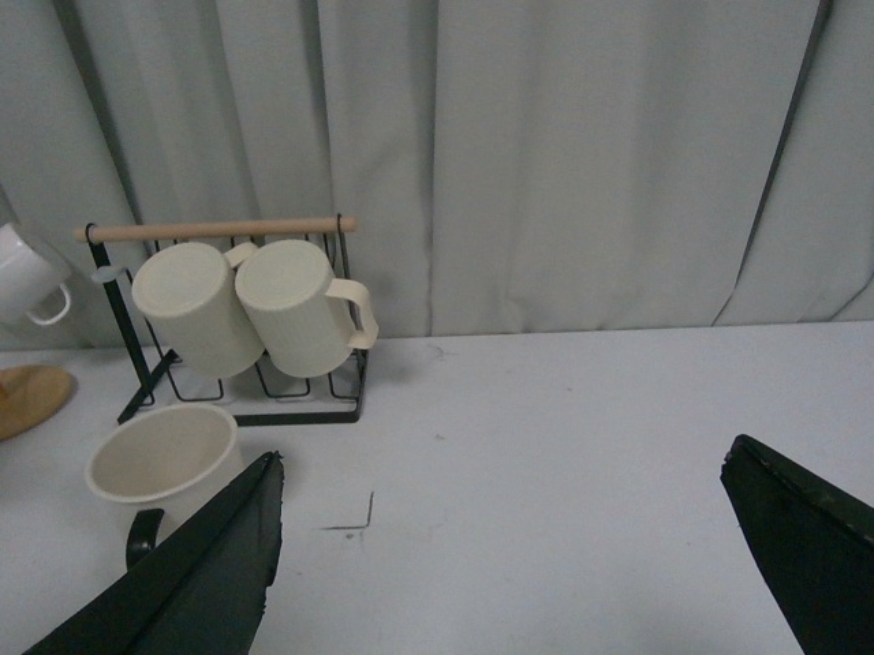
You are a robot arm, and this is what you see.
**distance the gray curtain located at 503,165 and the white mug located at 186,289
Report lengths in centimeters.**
29.2cm

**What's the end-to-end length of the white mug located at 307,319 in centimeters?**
11.7cm

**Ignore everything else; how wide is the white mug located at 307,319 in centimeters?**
8.3cm

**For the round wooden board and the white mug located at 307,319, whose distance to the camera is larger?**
the round wooden board

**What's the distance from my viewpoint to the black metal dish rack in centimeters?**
46.7cm

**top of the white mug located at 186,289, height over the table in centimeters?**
16.9cm

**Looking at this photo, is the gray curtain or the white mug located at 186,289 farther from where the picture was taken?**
the gray curtain

